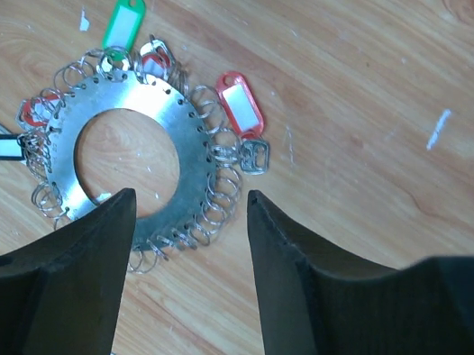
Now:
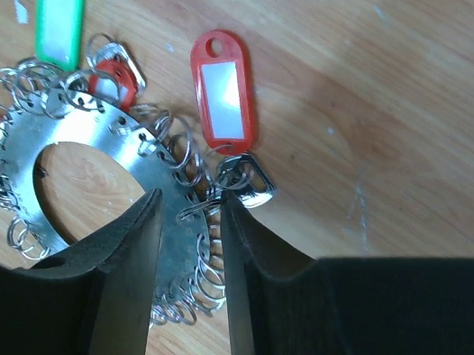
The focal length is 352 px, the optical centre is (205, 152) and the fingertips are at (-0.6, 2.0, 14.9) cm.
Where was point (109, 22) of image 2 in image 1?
[148, 32]
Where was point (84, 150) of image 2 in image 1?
[110, 117]
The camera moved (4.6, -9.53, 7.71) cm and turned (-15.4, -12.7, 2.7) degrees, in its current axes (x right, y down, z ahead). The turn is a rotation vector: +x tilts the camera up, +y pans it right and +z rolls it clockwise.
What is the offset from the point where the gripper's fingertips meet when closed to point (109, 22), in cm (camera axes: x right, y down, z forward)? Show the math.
In image 1: (148, 32)
Lens distortion: small
Corrected for the turn = (148, 32) rotated by (15.4, 12.7, -2.7) degrees = (216, -83)
Shift in x = 216 - 109 = 107 px
Pixels from centre = 216 - 205 = 11 px
Depth = (focal length × move right - pixels from centre × move ahead) / shift = (352 × 4.6 - 11 × 7.71) / 107 = (1619.2 - 84.81) / 107 = 1534.39 / 107 = 14.3 cm
Right of the camera = (x - centre x) × depth / focal length = (109 - 205) × 14.3 / 352 = -3.9 cm
Down from the camera = (y - centre y) × depth / focal length = (22 - 152) × 14.3 / 352 = -5.3 cm
Offset = (right, down, depth) - fingertips = (-3.9, -5.3, 14.3) - (-0.6, 2.0, 14.9) = (-3.3, -7.3, -0.6) cm
If I closed now, would that point be between the fingertips? no
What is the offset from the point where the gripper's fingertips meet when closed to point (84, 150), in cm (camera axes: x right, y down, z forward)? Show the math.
In image 1: (110, 117)
Lens distortion: small
Corrected for the turn = (110, 117) rotated by (15.4, 12.7, -2.7) degrees = (183, 22)
Shift in y = 22 - 150 = -128 px
Pixels from centre = 22 - 152 = -130 px
Depth = (focal length × move down - pixels from centre × move ahead) / shift = (352 × (-9.53) - (-130) × 7.71) / (-128) = (-3354.56 - (-1002.3)) / (-128) = -2352.26 / (-128) = 18.4 cm
Right of the camera = (x - centre x) × depth / focal length = (84 - 205) × 18.4 / 352 = -6.3 cm
Down from the camera = (y - centre y) × depth / focal length = (150 - 152) × 18.4 / 352 = -0.1 cm
Offset = (right, down, depth) - fingertips = (-6.3, -0.1, 18.4) - (-0.6, 2.0, 14.9) = (-5.7, -2.1, 3.5) cm
If I closed now, would that point be between the fingertips? no
